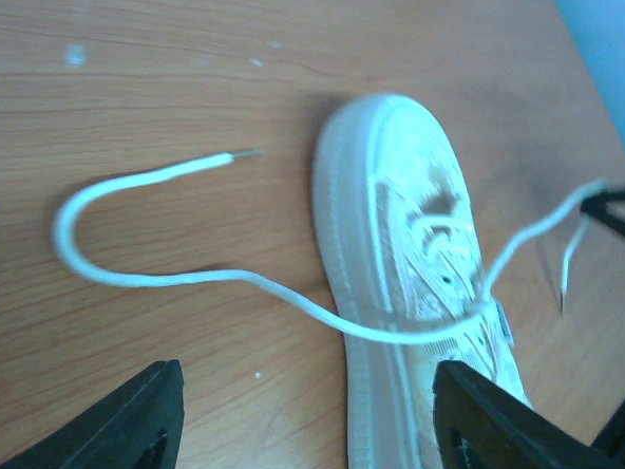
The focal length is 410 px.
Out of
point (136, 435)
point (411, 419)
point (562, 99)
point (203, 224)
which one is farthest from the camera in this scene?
point (562, 99)

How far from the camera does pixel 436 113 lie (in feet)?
1.127

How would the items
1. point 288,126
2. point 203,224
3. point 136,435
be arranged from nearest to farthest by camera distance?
point 136,435 < point 203,224 < point 288,126

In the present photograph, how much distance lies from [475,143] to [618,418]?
268 millimetres

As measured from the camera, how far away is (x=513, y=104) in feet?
1.425

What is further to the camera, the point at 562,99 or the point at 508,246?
the point at 562,99

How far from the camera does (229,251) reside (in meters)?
0.201

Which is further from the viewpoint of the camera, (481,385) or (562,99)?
(562,99)

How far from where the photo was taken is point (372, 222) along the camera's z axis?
0.657 ft

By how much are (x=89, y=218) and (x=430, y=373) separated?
6.24 inches

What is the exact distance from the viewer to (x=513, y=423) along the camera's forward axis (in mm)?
65

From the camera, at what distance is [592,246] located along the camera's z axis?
1.423ft

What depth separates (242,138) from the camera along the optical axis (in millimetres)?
226

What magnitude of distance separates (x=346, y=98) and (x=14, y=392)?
244 mm

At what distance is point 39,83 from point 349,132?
0.480ft

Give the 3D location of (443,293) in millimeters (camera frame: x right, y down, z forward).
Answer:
(60, 27, 188)

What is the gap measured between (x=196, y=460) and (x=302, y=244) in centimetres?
11.4

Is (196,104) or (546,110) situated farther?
(546,110)

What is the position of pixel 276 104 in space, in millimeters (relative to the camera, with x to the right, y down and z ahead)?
(-22, -78, 248)

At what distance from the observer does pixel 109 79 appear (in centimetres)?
19.4

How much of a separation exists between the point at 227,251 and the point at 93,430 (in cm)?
13.9

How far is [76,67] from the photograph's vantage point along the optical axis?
18.7cm

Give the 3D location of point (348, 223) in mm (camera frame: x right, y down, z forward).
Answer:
(18, -6, 208)
